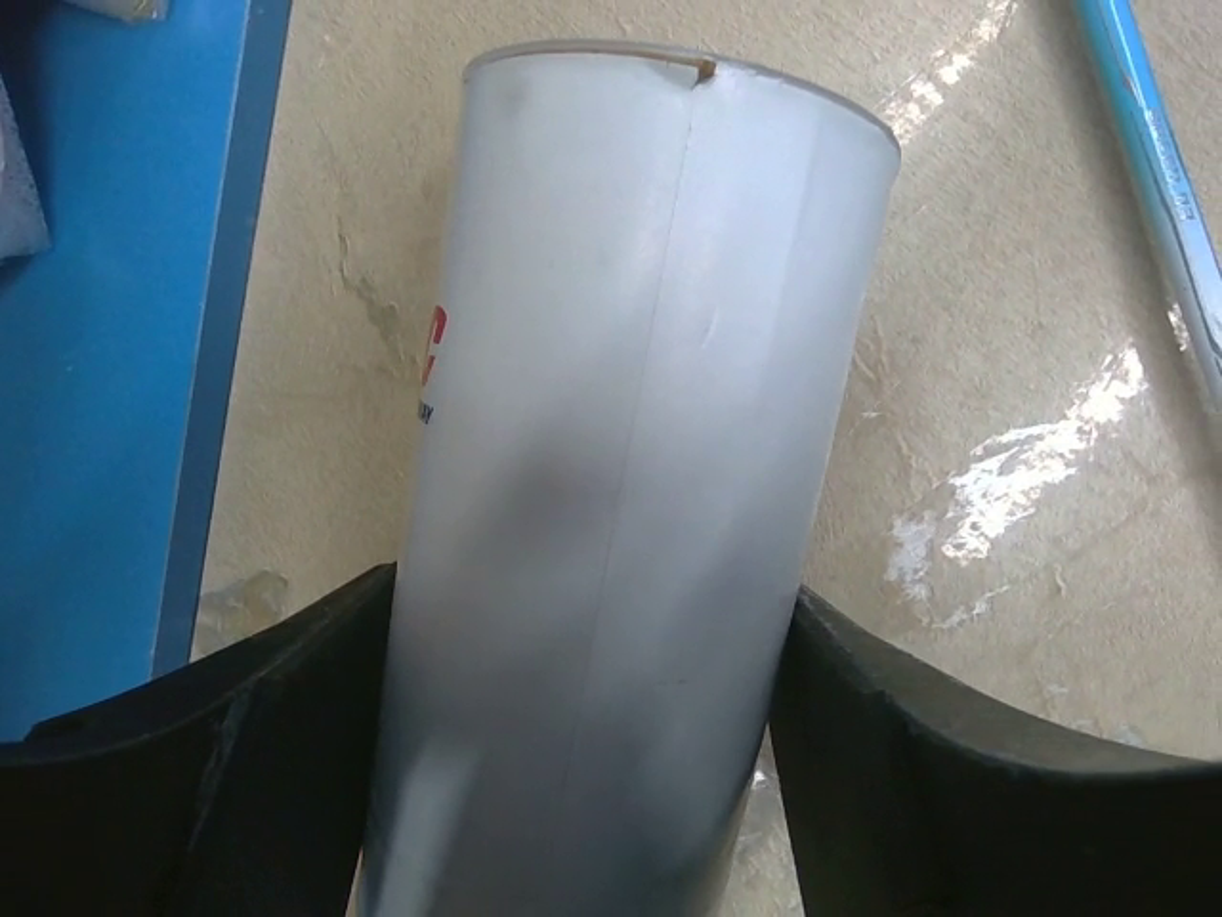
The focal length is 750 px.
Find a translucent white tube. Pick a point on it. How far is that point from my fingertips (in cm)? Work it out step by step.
Where the fingertips would meet: at (581, 587), depth ~ 14.8 cm
Translucent white tube: at (631, 383), depth ~ 8.3 cm
Forward = object depth - fingertip depth = 8.3 - 14.8 = -6.5 cm
Right of the fingertips ~ 0.9 cm
Down from the fingertips ~ -3.3 cm
Straight-line distance = sqrt(forward**2 + right**2 + down**2) = sqrt((-6.5)**2 + 0.9**2 + (-3.3)**2) = 7.3 cm
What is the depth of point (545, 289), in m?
0.08
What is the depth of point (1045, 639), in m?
0.15
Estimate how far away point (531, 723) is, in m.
0.09
